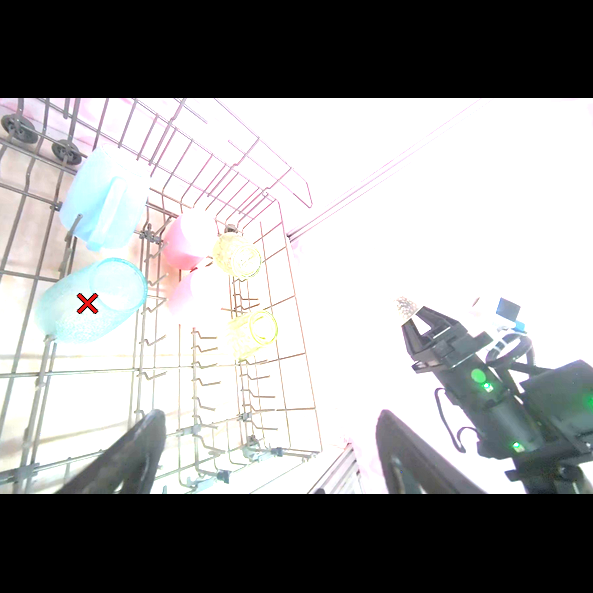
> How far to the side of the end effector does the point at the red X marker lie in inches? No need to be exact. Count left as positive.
+7
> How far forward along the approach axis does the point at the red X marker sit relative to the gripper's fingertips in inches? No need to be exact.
5
